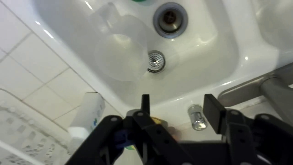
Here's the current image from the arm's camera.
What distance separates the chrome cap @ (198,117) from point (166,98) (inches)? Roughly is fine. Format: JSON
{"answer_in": 4}
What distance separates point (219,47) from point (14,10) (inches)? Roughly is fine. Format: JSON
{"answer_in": 22}
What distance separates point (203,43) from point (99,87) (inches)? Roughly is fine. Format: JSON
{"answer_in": 15}
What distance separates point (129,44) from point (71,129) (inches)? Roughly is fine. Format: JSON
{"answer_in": 10}
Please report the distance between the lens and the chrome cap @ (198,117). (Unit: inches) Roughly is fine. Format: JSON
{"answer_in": 18}
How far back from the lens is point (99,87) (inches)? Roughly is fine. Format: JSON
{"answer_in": 19}
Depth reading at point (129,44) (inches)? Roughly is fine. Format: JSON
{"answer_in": 17}
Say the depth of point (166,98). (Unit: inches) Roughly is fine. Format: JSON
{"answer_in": 21}
